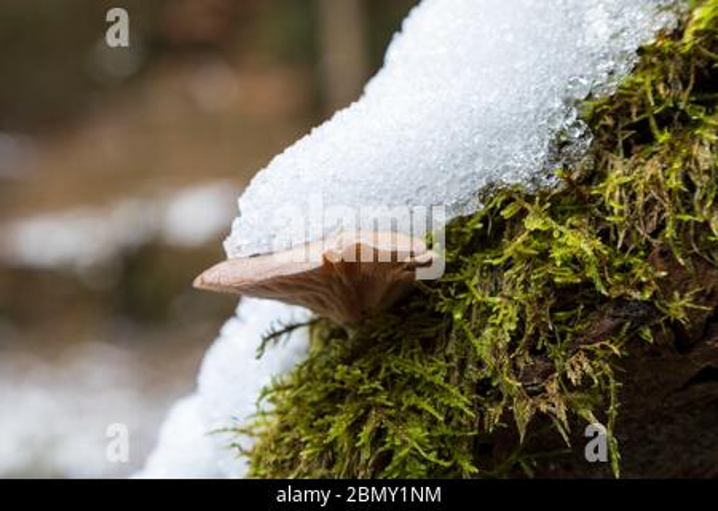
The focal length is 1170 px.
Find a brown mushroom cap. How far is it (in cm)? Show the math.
Position in the image: (327, 273)
Endpoints: (195, 283), (430, 262)
Size in the image = sqrt((430 - 195)^2 + (283 - 262)^2) = 236 px
Real size: about 4.8 cm
Distance from the camera = focal length * real size / size in the image = 1170 * 4.8 / 236 = 23.8 cm
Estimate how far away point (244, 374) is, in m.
0.290
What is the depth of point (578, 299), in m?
0.239
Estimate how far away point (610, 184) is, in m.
0.241
